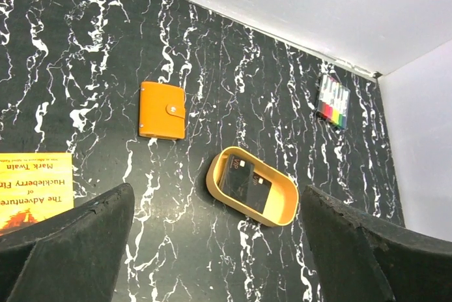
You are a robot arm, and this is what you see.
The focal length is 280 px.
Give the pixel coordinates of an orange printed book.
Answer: (25, 193)
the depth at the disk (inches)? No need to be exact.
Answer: Not found
